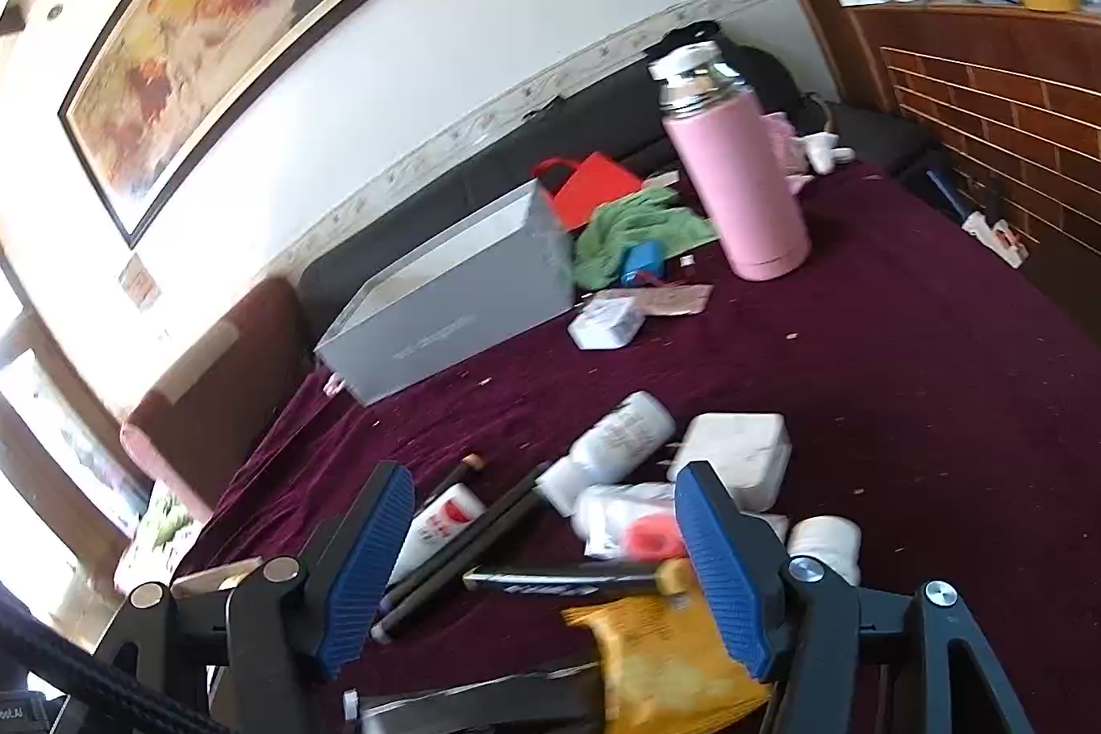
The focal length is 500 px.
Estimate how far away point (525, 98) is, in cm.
150.0
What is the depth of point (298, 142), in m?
1.594
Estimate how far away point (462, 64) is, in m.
1.445
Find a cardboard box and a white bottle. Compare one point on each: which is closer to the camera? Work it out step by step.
Cardboard box: at (492, 277), depth ≈ 46.2 cm
White bottle: at (635, 429), depth ≈ 26.4 cm
Comparison: 26.4 < 46.2
Answer: white bottle
